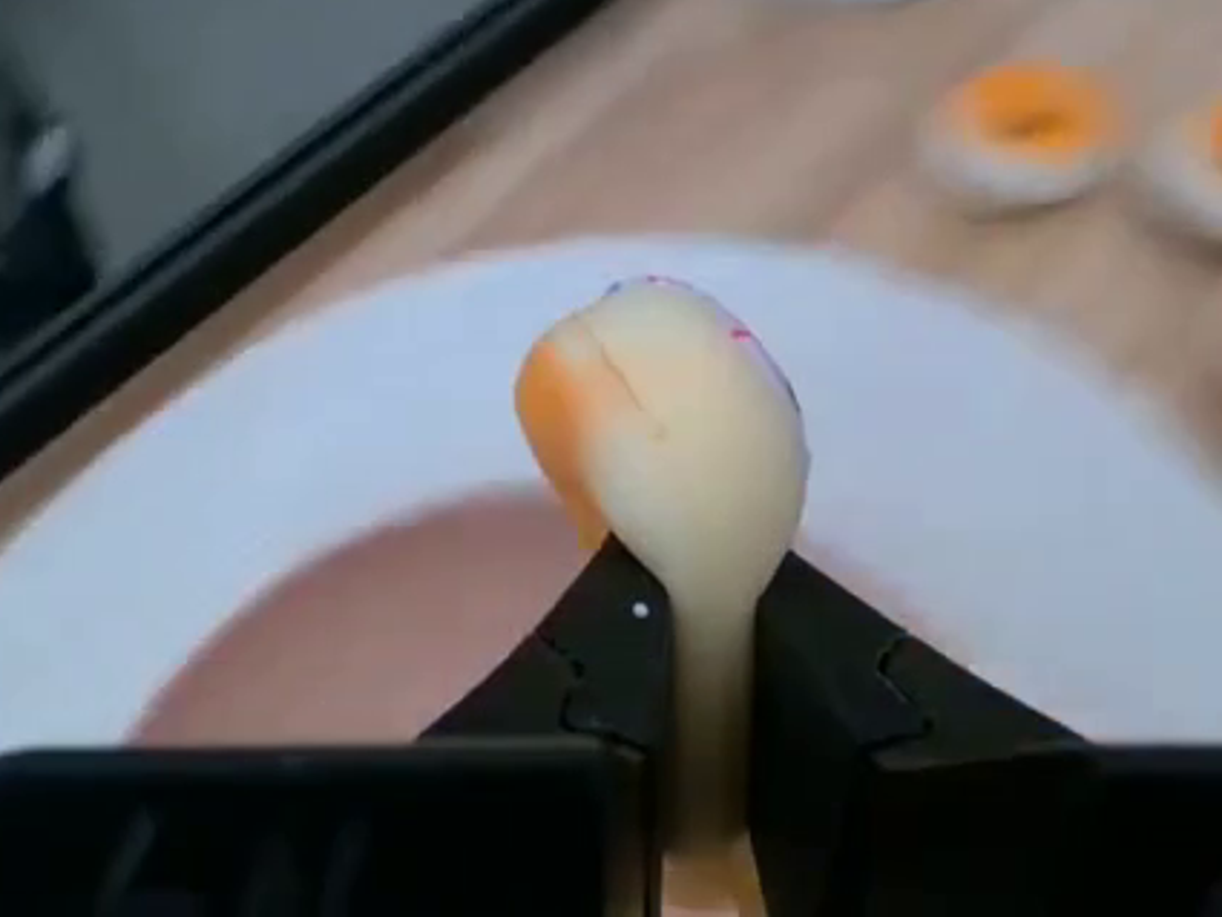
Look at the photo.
i need the depth for the donut at pixel (1019, 130)
The depth of the donut at pixel (1019, 130) is 26.5 cm.
What's the minimum gripper opening that fits around the donut at pixel (1019, 130)?
The real width of the donut at pixel (1019, 130) is roughly 5.1 cm.
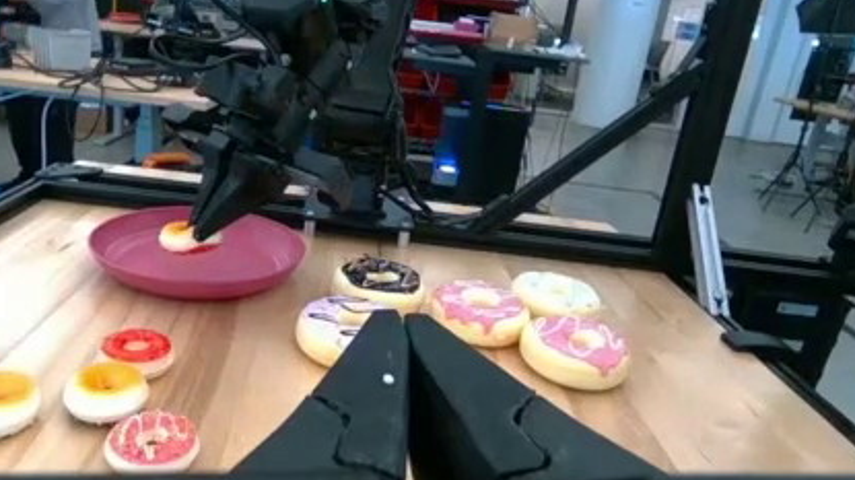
i need the depth for the donut at pixel (573, 349)
The depth of the donut at pixel (573, 349) is 49.4 cm.
